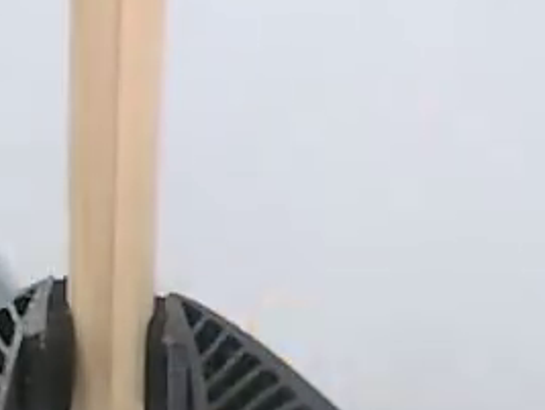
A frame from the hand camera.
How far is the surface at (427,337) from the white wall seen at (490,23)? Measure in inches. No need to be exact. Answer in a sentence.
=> The direct distance between the surface at (427,337) and the white wall seen at (490,23) works out to 6 inches.
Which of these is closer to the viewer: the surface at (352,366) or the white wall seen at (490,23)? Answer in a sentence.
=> Looking at the surface at (352,366) and the white wall seen at (490,23), the camera sits closer to the white wall seen at (490,23).
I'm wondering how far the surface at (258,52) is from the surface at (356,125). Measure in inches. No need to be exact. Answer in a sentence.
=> The distance separating the surface at (356,125) and the surface at (258,52) is roughly 2 inches.
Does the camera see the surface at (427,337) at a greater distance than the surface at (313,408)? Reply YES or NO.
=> YES
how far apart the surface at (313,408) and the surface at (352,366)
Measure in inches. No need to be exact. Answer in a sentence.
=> As the crow flies, the surface at (313,408) to the surface at (352,366) is 14 inches.
